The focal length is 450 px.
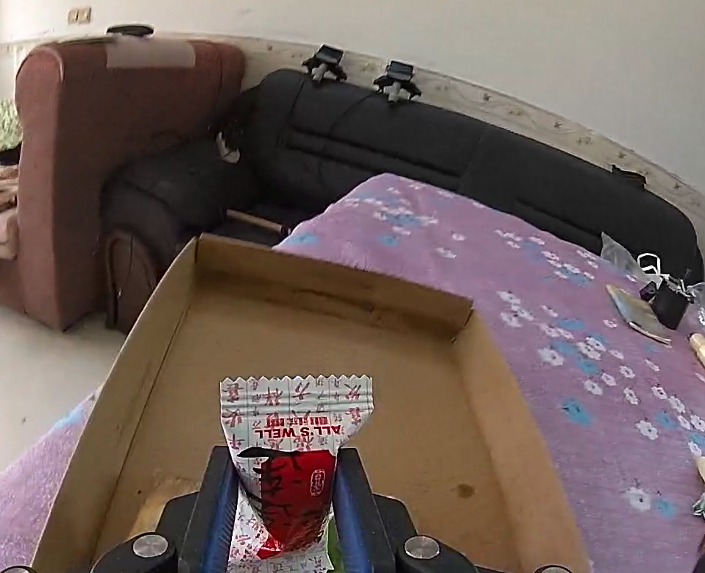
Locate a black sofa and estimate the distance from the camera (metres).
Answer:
[436,151], 1.475 metres

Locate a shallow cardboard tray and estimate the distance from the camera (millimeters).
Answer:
(142, 365), 193 millimeters

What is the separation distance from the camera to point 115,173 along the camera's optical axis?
118.5 cm

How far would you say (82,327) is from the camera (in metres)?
1.29

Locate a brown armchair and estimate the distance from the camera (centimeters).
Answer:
(112, 129), 110.4 centimeters

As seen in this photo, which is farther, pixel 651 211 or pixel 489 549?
pixel 651 211

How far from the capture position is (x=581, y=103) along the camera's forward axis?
1.51 m

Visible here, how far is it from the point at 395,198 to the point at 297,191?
954mm

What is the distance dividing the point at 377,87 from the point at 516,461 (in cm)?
162.9

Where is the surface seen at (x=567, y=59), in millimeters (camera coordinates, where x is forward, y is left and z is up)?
(1461, -860, 892)

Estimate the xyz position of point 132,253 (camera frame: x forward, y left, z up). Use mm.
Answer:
(1213, 637, 110)

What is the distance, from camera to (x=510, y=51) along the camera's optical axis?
1506mm

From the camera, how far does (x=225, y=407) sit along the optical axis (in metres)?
0.10

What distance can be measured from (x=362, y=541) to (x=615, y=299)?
602 mm

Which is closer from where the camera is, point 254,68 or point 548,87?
point 548,87

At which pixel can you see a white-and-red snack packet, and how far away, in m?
(289, 460), 0.101 m

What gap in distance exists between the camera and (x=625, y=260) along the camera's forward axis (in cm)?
122.9

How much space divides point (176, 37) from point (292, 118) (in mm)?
816

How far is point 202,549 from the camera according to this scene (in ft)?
0.23

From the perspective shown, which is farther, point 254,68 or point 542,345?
point 254,68

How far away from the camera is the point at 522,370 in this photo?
337 mm
